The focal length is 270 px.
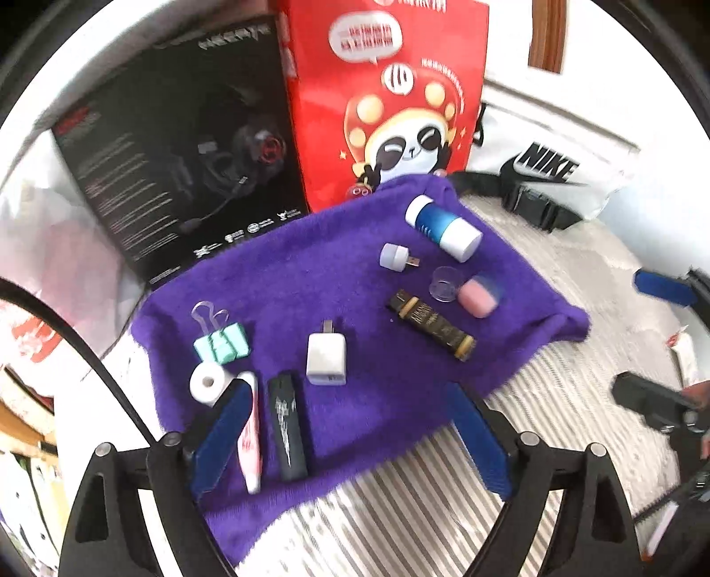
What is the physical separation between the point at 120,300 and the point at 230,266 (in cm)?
14.6

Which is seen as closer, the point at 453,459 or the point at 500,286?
the point at 453,459

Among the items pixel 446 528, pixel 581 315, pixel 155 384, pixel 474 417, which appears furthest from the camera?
pixel 581 315

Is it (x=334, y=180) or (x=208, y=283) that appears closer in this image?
(x=208, y=283)

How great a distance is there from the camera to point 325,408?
0.19m

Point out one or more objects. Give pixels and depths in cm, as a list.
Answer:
- black stick (289, 426): 17.0 cm
- white charger plug (326, 358): 18.0 cm
- purple towel (310, 275): 25.0 cm
- white roll (208, 384): 17.2 cm
- green binder clip (221, 344): 20.0 cm
- pink tube (249, 439): 16.3 cm

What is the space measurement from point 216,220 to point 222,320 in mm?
102

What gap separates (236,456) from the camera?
0.17 meters

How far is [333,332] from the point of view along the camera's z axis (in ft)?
0.66

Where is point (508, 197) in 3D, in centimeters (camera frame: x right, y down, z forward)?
(20.6, -14.4, 29.1)

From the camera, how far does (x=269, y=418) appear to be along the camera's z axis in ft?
0.60

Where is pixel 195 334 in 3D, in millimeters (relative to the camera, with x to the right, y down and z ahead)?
(-140, 24, 217)

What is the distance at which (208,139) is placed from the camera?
6.85 inches

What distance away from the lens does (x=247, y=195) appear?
239 mm

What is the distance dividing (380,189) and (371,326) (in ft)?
0.50

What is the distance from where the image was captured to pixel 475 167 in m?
0.32

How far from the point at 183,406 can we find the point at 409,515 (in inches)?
7.17

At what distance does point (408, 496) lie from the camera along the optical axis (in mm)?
154
